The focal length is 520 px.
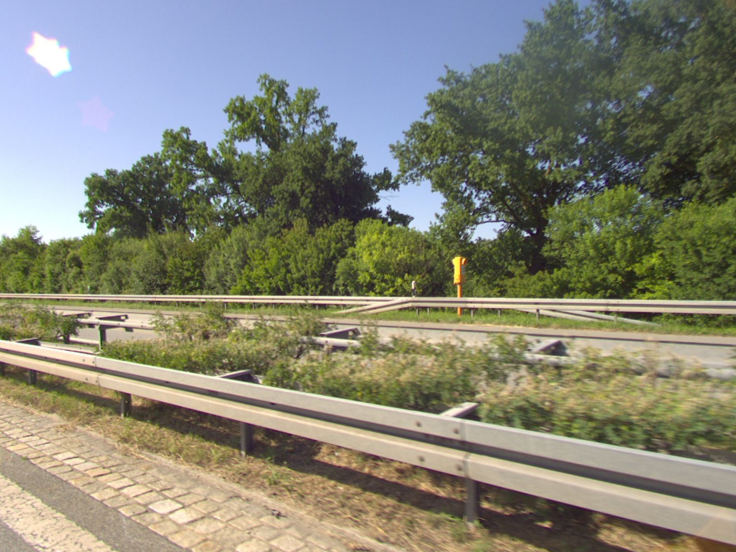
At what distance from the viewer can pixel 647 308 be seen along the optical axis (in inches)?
547

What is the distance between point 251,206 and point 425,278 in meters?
24.1

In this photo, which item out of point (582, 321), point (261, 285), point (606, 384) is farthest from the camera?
point (261, 285)

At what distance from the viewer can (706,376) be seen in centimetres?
309

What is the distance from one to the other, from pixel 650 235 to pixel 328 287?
522 inches

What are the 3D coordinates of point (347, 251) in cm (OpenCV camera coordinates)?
(-100, -110, 2412)

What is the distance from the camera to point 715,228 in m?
15.3

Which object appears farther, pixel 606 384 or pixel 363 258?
pixel 363 258

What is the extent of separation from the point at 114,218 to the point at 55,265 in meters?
20.4

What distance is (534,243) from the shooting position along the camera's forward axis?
31894mm

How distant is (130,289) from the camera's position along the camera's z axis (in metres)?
35.0

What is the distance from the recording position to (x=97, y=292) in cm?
3760

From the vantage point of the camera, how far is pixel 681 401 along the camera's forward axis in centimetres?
256

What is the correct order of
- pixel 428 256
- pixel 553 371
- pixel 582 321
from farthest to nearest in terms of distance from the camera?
pixel 428 256 → pixel 582 321 → pixel 553 371

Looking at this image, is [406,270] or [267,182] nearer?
[406,270]

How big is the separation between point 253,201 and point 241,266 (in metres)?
24.4

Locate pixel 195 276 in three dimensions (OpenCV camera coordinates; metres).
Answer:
(-10.24, 0.00, 29.71)

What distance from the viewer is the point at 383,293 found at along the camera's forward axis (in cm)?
2299

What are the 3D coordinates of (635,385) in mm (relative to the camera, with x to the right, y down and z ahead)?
(1559, 627, 3207)

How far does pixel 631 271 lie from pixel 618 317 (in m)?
2.66

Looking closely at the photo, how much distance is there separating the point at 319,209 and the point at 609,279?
1089 inches

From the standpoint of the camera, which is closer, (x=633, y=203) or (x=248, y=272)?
(x=633, y=203)

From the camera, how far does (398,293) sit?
894 inches
